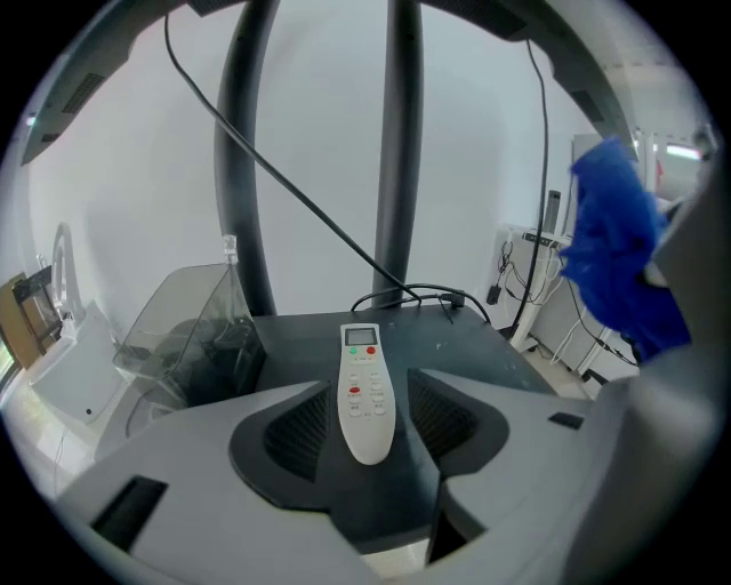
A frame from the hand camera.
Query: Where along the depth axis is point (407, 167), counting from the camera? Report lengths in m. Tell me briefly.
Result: Seen from the camera, point (407, 167) lies at a depth of 0.167 metres.
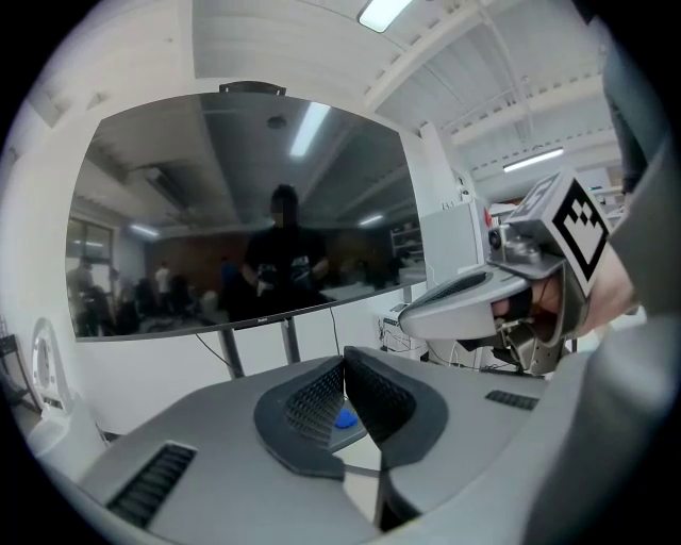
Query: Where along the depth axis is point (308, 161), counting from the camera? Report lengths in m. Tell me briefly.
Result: Seen from the camera, point (308, 161) lies at a depth of 0.409 metres.
